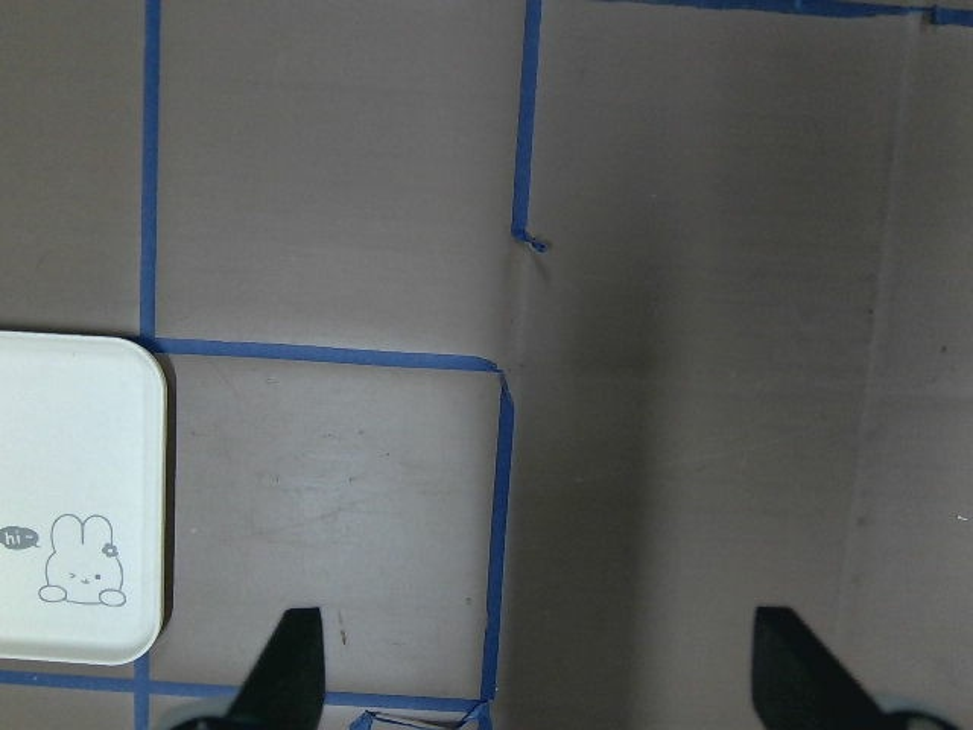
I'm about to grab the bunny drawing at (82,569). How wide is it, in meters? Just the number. 0.048
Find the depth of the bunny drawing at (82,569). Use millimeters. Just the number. 482
